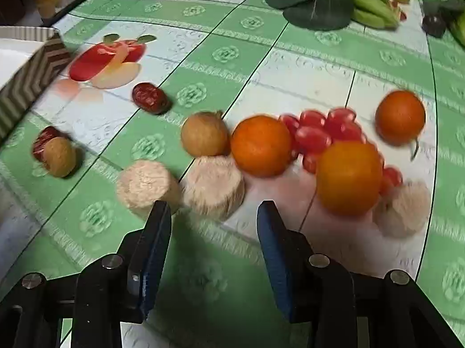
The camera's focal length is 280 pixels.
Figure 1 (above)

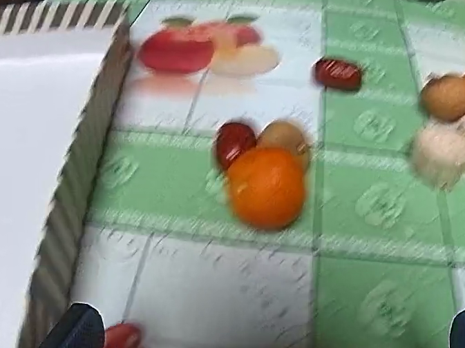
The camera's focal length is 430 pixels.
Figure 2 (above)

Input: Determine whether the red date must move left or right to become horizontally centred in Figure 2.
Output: Left
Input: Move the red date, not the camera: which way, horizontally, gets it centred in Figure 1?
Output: Right
